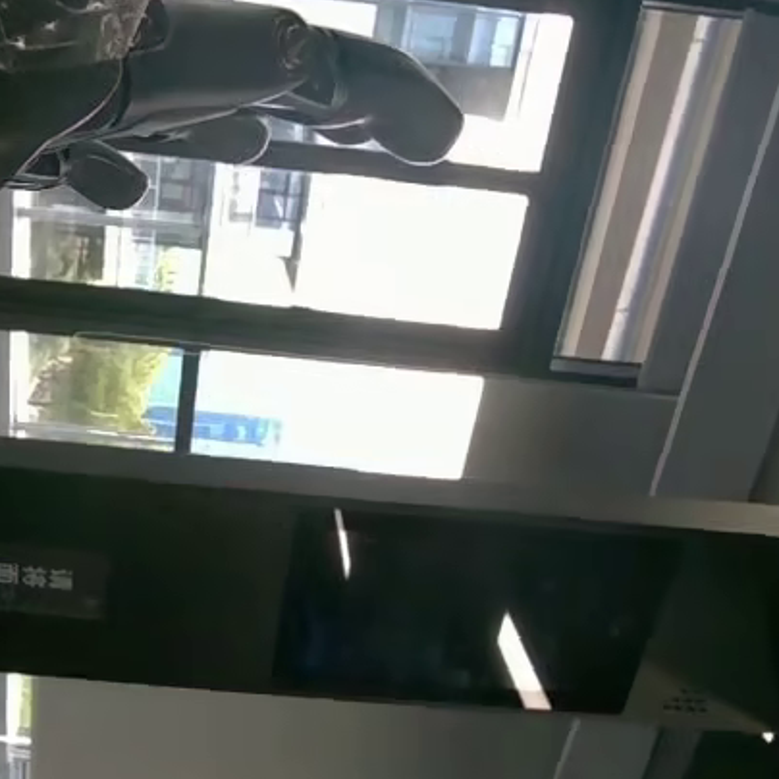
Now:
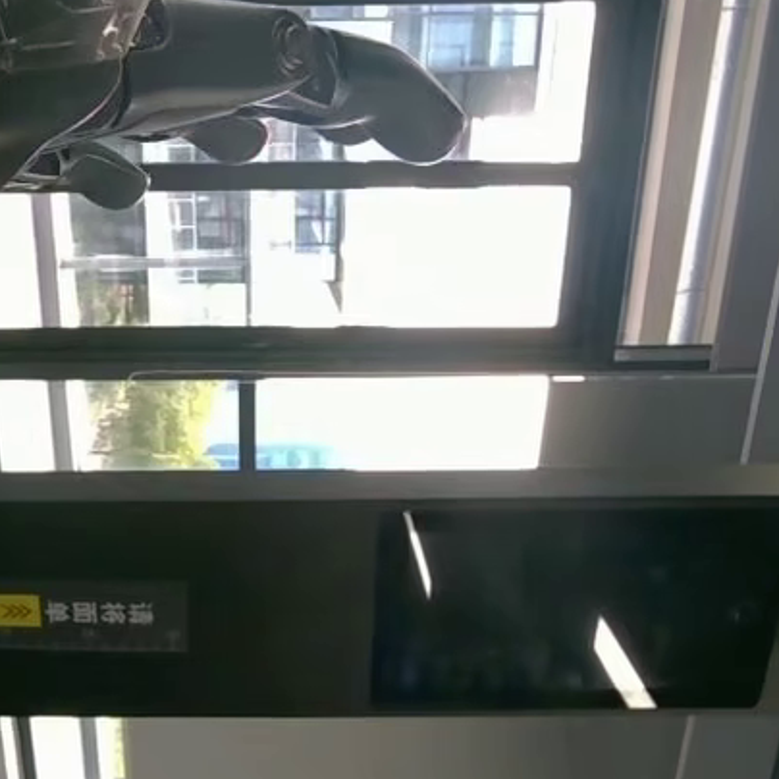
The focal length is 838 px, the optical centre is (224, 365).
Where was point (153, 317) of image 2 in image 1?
[105, 273]
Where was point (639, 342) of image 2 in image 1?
[575, 354]
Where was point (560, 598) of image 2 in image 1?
[462, 602]
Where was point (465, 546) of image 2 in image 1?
[383, 546]
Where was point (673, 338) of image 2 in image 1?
[607, 354]
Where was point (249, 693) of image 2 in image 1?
[159, 663]
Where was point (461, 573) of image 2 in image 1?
[376, 571]
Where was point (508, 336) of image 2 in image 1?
[451, 334]
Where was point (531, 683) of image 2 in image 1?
[429, 677]
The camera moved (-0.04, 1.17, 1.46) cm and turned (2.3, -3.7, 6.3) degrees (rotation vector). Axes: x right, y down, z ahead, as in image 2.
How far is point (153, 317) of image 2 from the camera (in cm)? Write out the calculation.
Match in image 1: (105, 273)
Lens distortion: small
Without the rotation = (105, 273) rotated by (-2.3, 3.7, -6.3) degrees = (153, 318)
Parallax in y = 318 - 317 = 1 px, too small to triangulate
Depth by eye ≈ 271.6 cm
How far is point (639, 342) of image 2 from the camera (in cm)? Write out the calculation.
Match in image 1: (575, 354)
Lens distortion: small
Without the rotation = (575, 354) rotated by (-2.3, 3.7, -6.3) degrees = (639, 345)
Parallax in y = 345 - 342 = 3 px, too small to triangulate
Depth by eye ≈ 252.5 cm
